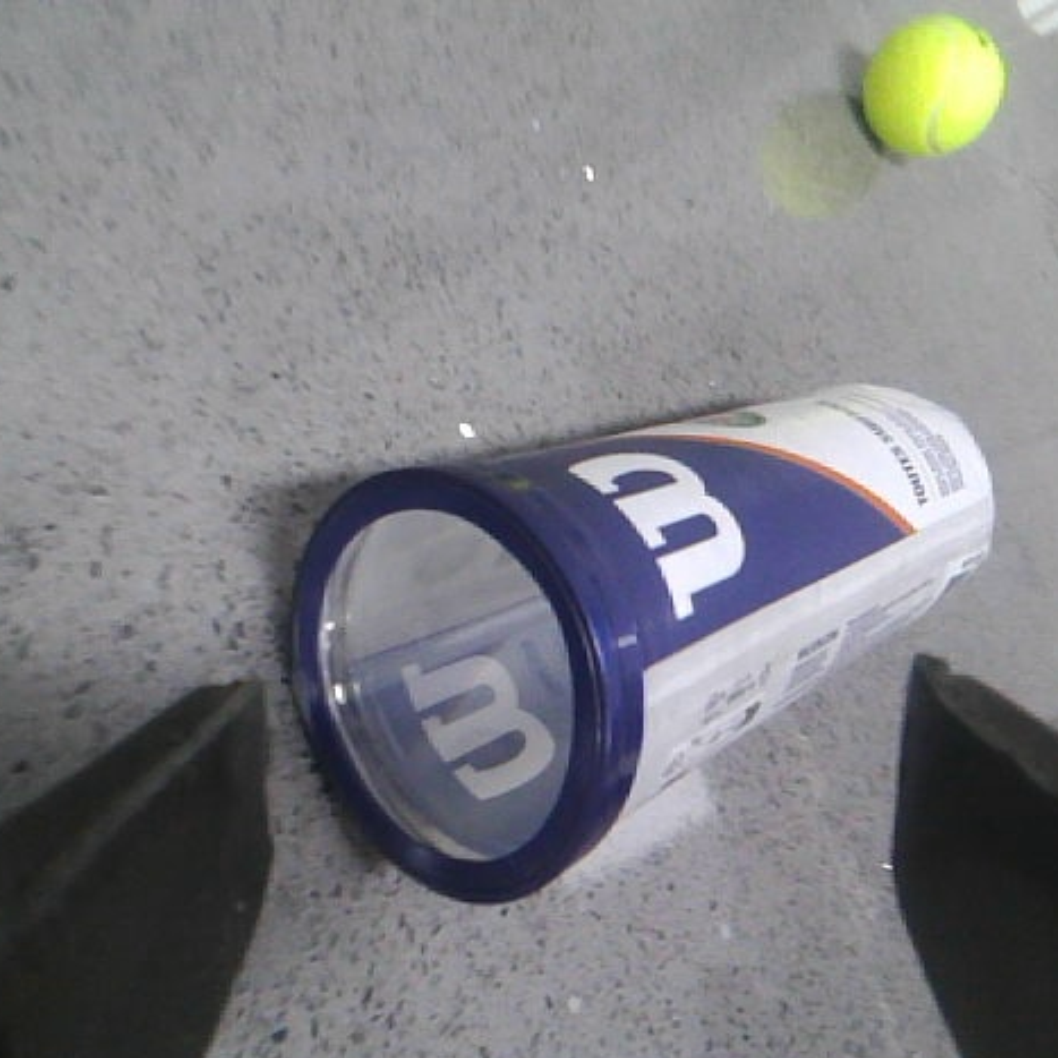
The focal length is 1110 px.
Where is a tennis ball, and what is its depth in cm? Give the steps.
Pixel: (936, 73)
Opposite edges: (873, 57), (993, 117)
Size in pixels = √((993 - 873)² + (117 - 57)²) = 134 px
Physical size ≈ 6.5 cm
Depth = focal length · physical size / size in pixels = 1110 · 6.5 / 134 = 53.8 cm
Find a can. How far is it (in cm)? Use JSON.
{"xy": [504, 673], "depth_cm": 25.0}
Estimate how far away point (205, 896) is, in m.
0.09
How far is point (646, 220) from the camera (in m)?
0.38
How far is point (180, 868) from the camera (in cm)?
8.7
